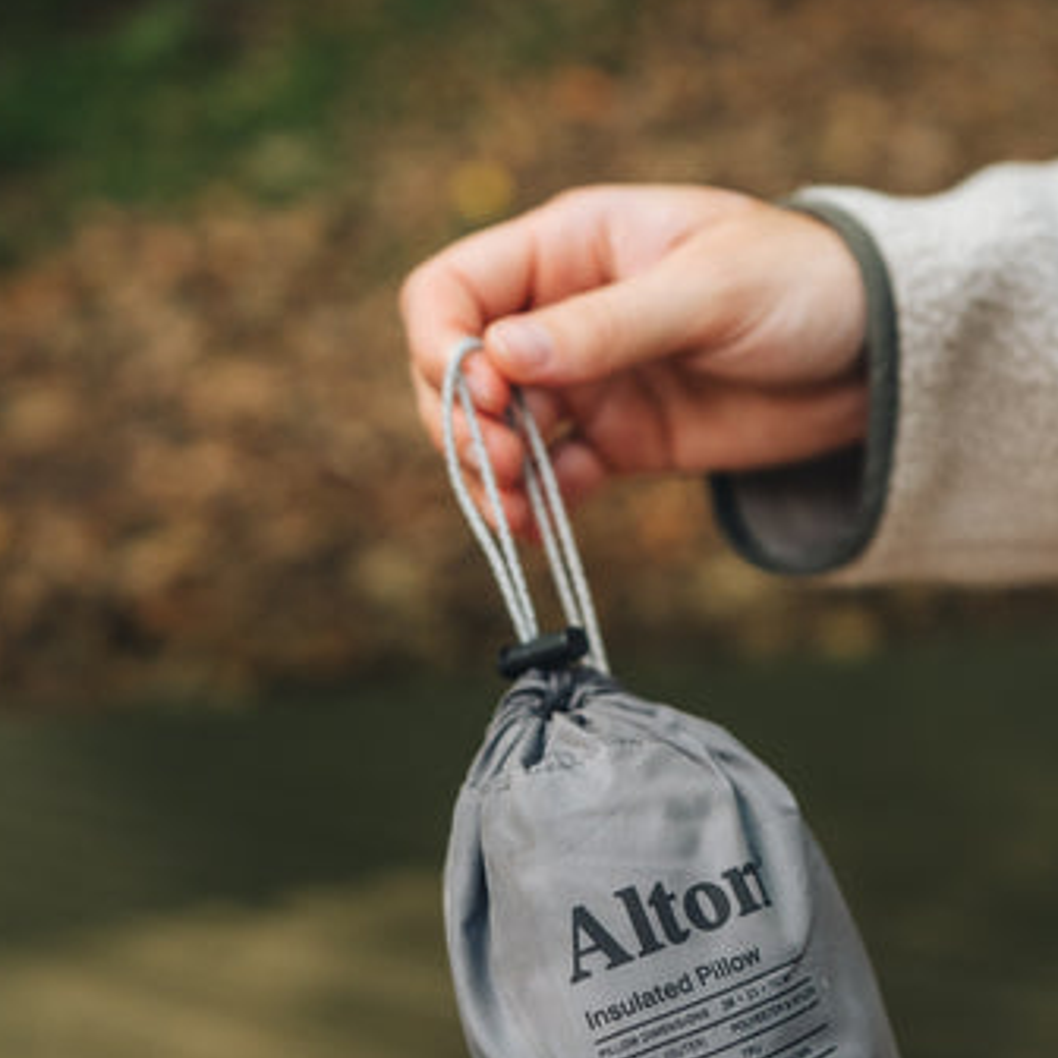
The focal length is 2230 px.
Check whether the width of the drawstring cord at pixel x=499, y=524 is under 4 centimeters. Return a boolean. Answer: True
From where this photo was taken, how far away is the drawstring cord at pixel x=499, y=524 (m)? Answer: 0.591
